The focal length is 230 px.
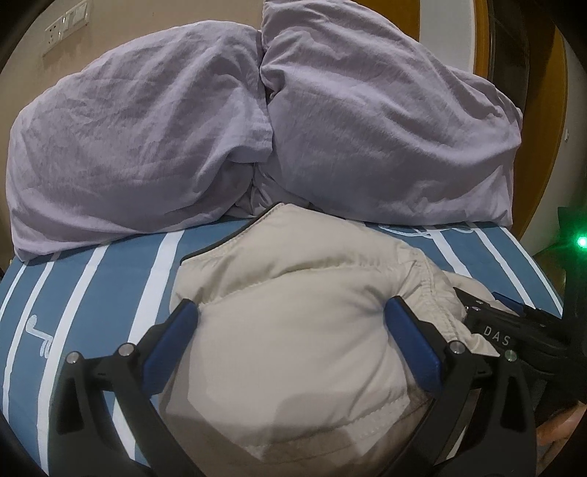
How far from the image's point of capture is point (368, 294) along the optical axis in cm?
11.6

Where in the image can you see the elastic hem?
[436, 293]

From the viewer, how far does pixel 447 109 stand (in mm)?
234

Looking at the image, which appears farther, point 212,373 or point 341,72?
point 341,72

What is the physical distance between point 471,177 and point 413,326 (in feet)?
1.14

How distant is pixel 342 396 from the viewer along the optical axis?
0.268 ft

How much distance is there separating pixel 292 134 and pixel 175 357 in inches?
10.03

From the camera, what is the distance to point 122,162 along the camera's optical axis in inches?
8.51

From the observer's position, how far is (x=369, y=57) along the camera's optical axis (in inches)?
7.93

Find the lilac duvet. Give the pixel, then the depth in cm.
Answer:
(146, 146), 22.0 cm

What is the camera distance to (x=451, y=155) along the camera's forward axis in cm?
25.4

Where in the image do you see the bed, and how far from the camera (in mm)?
(109, 278), 217 mm

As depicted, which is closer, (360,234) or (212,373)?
(212,373)

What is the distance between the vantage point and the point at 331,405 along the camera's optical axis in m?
0.08

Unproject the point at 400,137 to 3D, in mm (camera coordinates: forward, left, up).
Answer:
(235, -132, 126)

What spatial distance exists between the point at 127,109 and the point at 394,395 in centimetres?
37.0

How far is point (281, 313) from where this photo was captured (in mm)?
105

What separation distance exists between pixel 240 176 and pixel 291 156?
0.08m

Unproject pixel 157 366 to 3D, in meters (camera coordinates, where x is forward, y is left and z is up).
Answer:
(0.065, 0.052, -0.048)

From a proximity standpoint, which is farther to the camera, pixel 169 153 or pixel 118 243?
pixel 118 243
